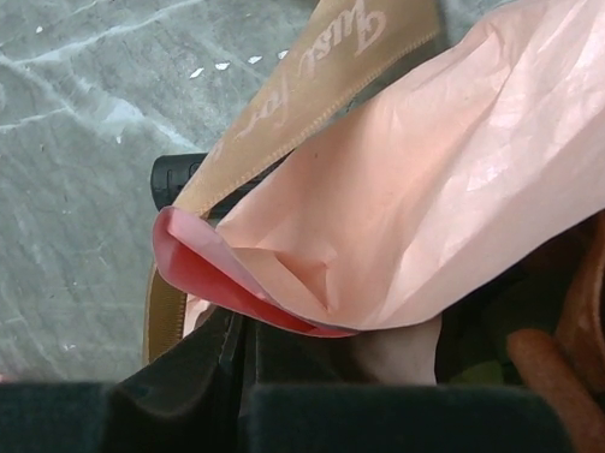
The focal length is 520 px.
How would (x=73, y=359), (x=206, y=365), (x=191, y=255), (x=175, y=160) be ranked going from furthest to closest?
(x=73, y=359), (x=175, y=160), (x=191, y=255), (x=206, y=365)

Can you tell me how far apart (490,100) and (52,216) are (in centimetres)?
14.9

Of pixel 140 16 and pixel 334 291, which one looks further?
pixel 140 16

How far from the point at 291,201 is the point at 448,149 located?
0.124ft

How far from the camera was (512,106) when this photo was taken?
0.100 metres

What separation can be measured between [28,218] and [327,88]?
0.419 feet

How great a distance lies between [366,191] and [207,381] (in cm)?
6.0

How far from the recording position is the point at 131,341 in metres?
0.173

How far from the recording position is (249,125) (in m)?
0.119

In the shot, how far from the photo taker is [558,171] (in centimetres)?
9.6

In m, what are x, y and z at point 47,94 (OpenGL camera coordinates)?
(-0.090, 0.046, -0.178)

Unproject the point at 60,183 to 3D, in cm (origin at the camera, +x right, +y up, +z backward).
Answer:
(-8.5, 1.5, -17.9)

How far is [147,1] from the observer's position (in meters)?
0.161

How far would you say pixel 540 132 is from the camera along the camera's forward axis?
0.316 feet

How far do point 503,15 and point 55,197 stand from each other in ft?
0.493

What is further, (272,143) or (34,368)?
(34,368)

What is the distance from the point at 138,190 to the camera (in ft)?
0.549

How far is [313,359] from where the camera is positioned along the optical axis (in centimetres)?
9.0

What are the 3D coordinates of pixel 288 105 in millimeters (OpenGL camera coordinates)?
(-4, 28, -119)

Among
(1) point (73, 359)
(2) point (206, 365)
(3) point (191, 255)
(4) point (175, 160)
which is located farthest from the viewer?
(1) point (73, 359)

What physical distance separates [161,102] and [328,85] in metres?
0.065

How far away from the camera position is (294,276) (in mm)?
123
